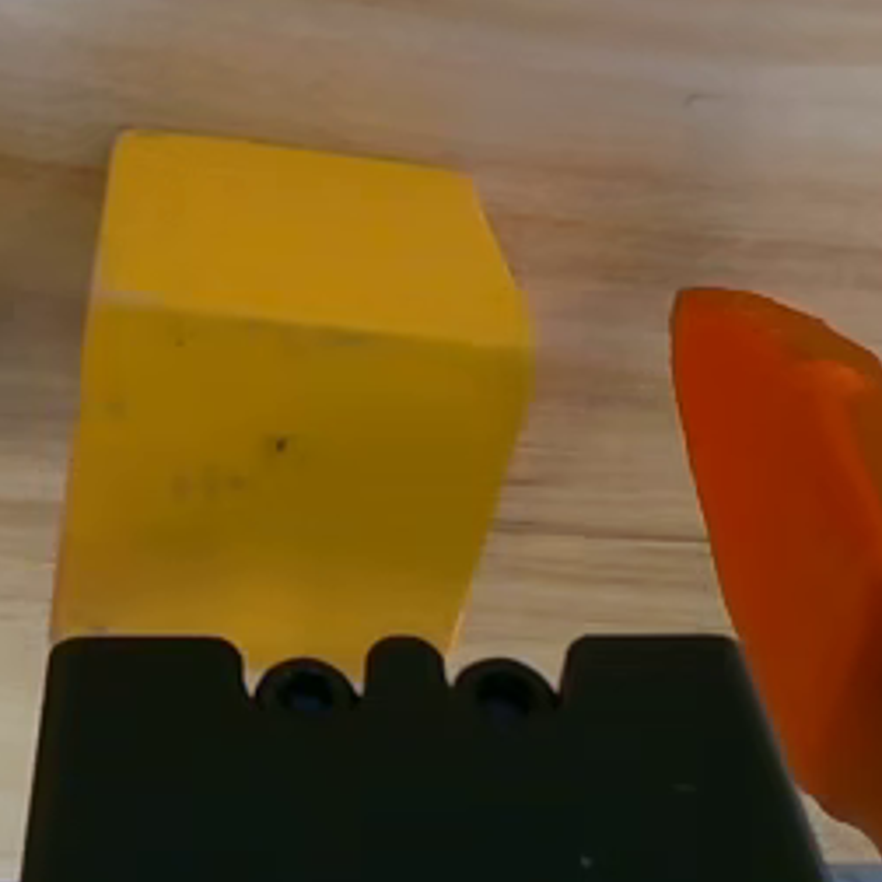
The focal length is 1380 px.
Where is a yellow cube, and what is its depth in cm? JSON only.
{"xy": [306, 323], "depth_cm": 11.6}
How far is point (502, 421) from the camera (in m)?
0.121
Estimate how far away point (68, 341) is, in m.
0.161
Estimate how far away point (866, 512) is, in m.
0.108
